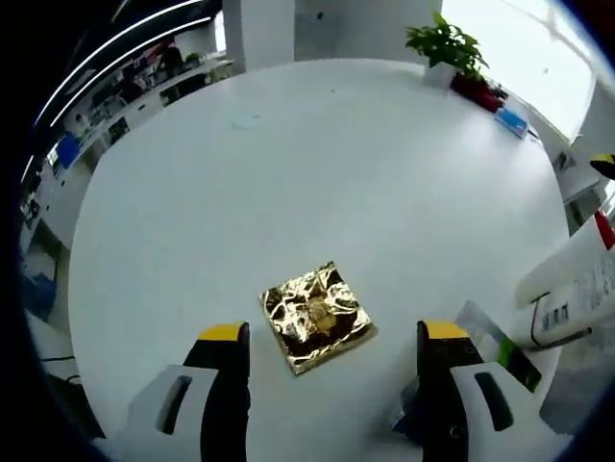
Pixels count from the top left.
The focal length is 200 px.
1. How much distance separates the camera from pixel [252, 285], in centimeters?
~14.3 cm.
2. Which is nearer to the camera, would you say: the crumpled gold foil packet at [315, 318] or pixel [495, 249]?
The crumpled gold foil packet at [315, 318].
3. Measure the straight-line distance from the crumpled gold foil packet at [315, 318] to the white round table at [317, 164]. (Unit: centimeters)
~16.3 cm.
4. For pixel [390, 139] and the white round table at [317, 164], how much farther from the camera is the first, in centimeters?
~4.0 cm.
5. Estimate depth: pixel [381, 308]. (Unit: centimeters)
~13.6 cm.
6. Please report the distance between the lens and pixel [275, 391]. (Unit: centimeters)
~10.2 cm.
